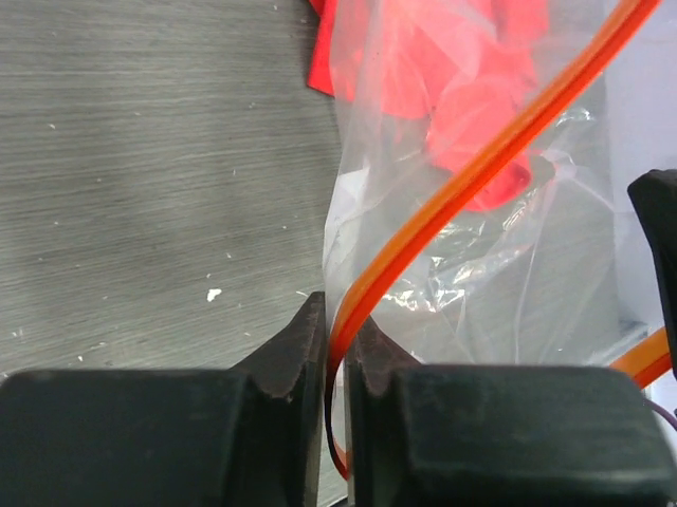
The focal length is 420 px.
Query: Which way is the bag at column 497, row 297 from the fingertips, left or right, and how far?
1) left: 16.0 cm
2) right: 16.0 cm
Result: 2) right: 16.0 cm
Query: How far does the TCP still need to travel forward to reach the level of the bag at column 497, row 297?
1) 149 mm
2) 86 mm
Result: 1) 149 mm
